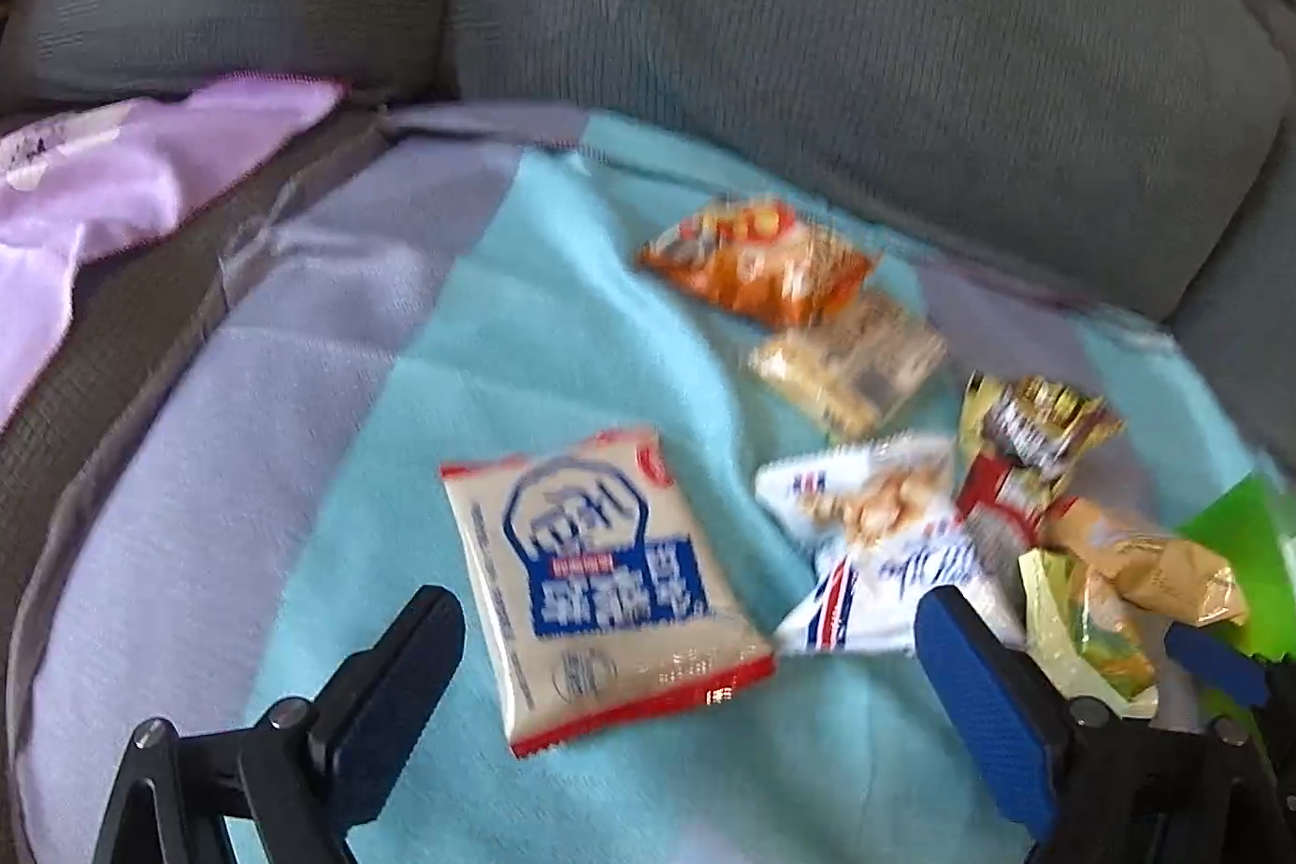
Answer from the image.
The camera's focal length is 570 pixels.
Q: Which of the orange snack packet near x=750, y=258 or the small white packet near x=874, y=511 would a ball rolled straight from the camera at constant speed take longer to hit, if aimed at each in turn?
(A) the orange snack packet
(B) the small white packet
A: A
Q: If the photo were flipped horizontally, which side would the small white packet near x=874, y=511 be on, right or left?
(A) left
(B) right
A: A
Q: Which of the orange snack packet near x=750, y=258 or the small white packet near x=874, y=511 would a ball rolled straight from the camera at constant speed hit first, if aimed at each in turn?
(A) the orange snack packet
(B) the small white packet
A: B
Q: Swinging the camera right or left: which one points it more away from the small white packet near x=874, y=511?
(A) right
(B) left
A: B
